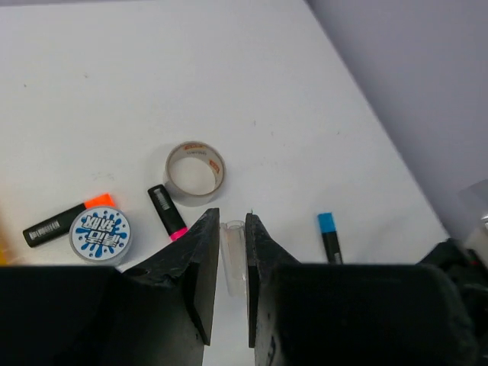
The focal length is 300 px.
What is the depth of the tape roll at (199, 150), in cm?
42.9
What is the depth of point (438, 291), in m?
0.033
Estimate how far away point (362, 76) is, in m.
0.687
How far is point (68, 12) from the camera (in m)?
0.481
